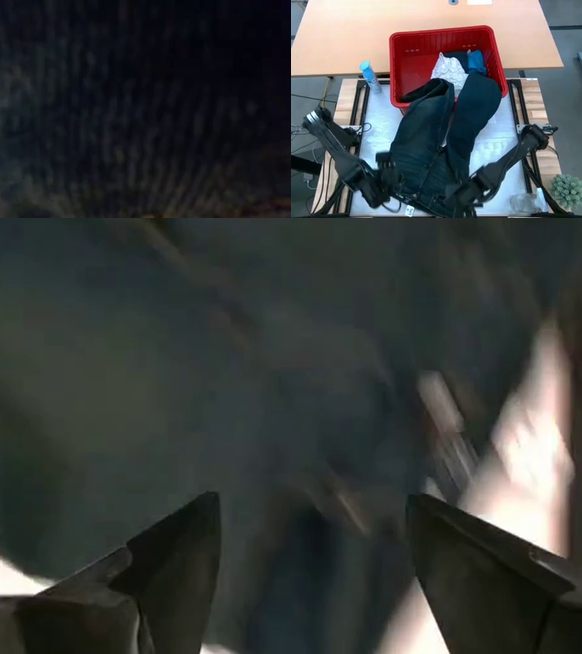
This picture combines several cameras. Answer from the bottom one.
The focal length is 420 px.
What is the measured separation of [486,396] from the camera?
0.29 metres

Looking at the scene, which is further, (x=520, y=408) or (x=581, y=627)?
(x=520, y=408)

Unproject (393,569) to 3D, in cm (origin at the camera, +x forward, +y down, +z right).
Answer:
(26.7, 8.5, 6.5)

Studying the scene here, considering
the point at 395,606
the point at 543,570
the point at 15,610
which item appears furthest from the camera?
the point at 395,606

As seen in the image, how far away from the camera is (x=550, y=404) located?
0.29 m

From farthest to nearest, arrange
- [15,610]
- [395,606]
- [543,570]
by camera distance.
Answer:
[395,606] → [543,570] → [15,610]

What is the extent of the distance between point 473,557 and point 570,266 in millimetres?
314

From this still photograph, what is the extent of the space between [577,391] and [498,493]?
89mm

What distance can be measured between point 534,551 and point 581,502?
261 millimetres

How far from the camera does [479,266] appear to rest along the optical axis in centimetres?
29.8

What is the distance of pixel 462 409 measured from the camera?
288 millimetres

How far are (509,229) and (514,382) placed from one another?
4.34 inches

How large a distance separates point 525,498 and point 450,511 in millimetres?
231

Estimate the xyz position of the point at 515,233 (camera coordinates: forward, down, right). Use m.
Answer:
(0.304, -0.145, 0.160)

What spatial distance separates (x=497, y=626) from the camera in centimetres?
6.8

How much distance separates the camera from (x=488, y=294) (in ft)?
0.98

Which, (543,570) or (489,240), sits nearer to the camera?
(543,570)

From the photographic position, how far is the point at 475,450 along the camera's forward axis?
0.29 metres

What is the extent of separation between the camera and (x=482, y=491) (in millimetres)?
287

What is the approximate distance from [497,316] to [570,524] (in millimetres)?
149

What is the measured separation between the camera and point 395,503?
0.897 ft

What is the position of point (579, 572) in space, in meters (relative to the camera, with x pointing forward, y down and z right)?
(0.066, 0.021, 0.045)

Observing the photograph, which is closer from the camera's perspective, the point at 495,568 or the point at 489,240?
the point at 495,568
